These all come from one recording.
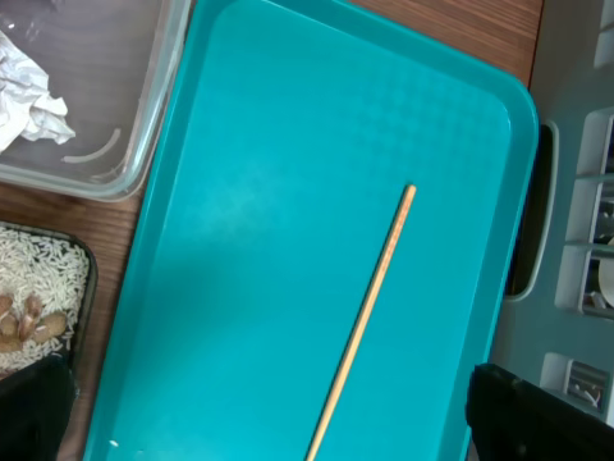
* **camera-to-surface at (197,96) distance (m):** 0.281
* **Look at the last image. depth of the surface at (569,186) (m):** 0.345
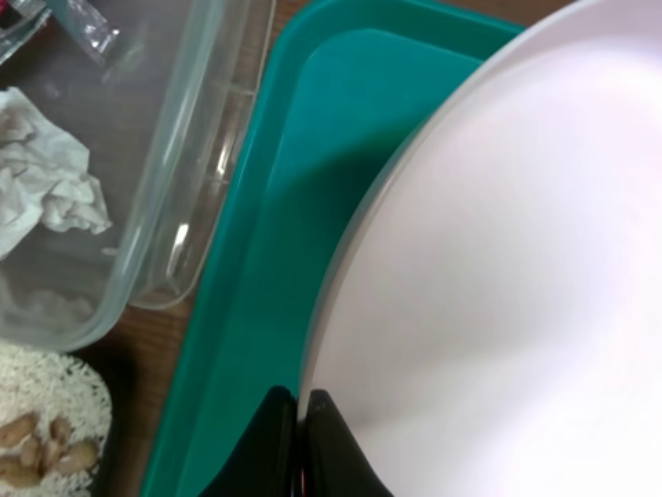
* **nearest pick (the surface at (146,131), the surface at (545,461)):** surface at (545,461)
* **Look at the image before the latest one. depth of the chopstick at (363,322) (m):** 0.336
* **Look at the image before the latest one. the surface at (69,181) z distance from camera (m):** 0.237
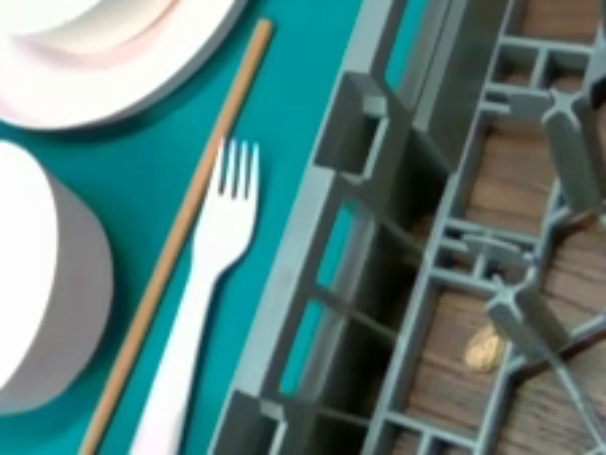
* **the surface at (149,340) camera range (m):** 0.365
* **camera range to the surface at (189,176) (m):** 0.381
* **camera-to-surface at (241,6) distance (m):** 0.380
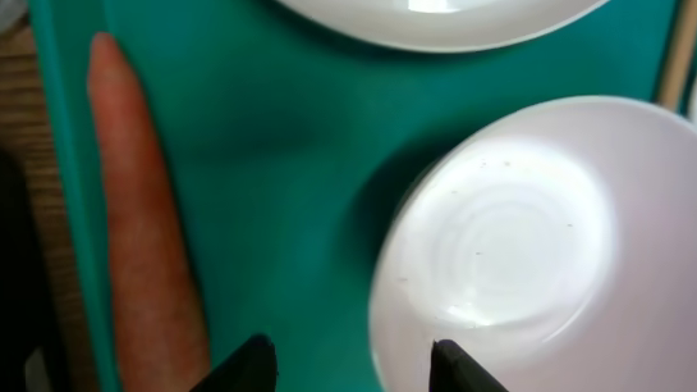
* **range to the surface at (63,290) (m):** 0.155
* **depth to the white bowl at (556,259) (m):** 0.164
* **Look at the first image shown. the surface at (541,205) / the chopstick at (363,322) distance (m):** 0.179
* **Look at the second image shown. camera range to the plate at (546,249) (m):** 0.122
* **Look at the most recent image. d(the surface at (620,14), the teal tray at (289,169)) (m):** 0.133
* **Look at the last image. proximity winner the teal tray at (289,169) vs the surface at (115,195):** surface at (115,195)
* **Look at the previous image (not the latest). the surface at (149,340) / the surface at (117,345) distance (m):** 0.016
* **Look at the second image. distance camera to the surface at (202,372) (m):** 0.221
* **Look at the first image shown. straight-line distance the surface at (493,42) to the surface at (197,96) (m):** 0.265
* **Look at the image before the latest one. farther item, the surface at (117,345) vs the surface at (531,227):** surface at (117,345)
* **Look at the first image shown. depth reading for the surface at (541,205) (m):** 0.363
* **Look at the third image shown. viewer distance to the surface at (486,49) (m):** 0.315
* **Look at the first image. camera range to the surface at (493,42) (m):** 0.375
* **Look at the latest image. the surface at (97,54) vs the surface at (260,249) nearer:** surface at (97,54)
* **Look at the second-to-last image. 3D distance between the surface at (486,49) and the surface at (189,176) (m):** 0.137
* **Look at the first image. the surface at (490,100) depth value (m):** 0.370
